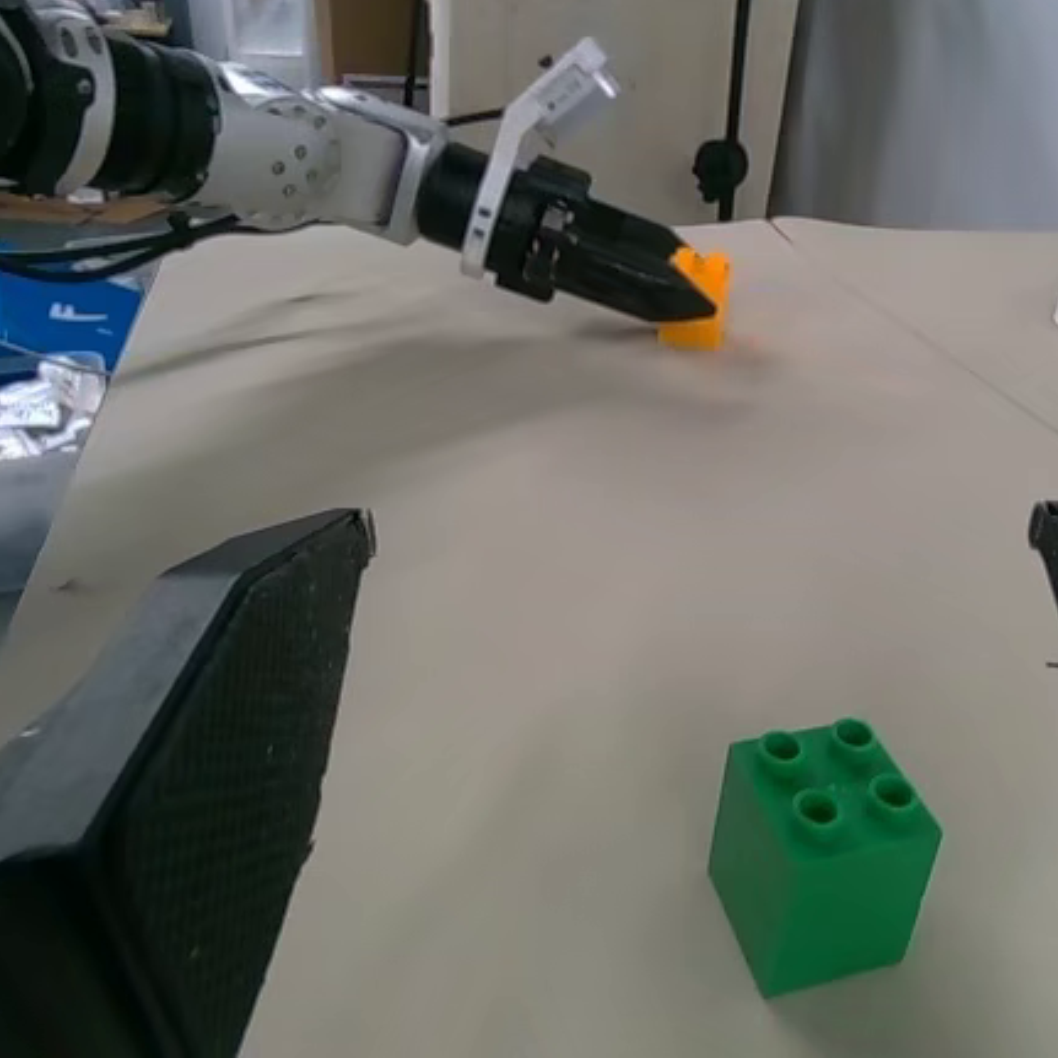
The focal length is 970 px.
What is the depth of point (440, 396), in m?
0.403
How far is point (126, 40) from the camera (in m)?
0.336
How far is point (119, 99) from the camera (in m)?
0.329
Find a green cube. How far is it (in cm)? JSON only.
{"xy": [826, 855], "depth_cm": 16.8}
